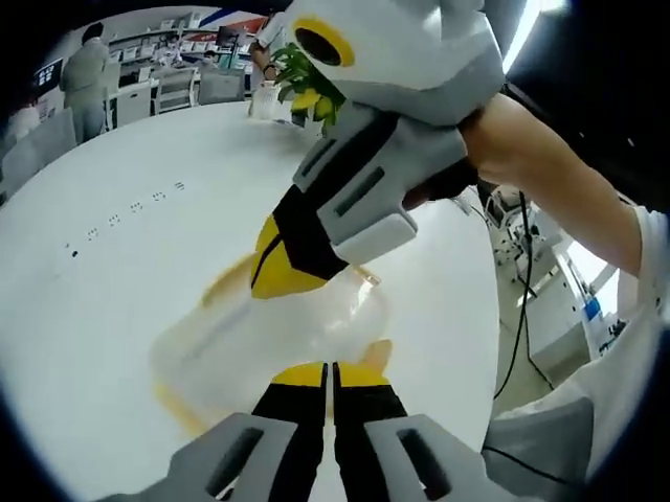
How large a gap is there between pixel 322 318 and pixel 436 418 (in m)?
0.179

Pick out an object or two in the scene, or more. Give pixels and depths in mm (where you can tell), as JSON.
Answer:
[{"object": "white table", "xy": [94, 282]}, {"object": "clear plastic container", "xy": [246, 333]}, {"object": "potted plant", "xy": [313, 90], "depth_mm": 343}, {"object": "yellow latch", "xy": [378, 352], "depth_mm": 221}]

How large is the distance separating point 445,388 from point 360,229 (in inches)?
9.89

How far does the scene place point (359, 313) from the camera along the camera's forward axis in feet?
0.816

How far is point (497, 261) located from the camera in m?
2.363

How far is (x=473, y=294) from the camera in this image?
13.96 inches

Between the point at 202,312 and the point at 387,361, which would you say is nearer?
the point at 202,312

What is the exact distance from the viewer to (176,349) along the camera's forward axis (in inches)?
5.95

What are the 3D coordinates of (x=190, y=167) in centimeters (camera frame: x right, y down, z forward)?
(-26.2, -17.1, 32.6)

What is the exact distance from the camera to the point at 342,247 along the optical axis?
0.265 ft

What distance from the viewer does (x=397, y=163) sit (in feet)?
0.225

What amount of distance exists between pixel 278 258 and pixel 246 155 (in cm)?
41.3

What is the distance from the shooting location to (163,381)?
0.128m

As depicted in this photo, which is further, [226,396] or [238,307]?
[238,307]

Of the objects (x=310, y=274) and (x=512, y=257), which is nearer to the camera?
(x=310, y=274)

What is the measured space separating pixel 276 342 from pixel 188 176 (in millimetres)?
318

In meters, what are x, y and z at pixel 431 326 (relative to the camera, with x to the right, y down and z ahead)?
(0.138, 0.092, 0.270)

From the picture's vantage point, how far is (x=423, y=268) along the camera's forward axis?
34.8cm
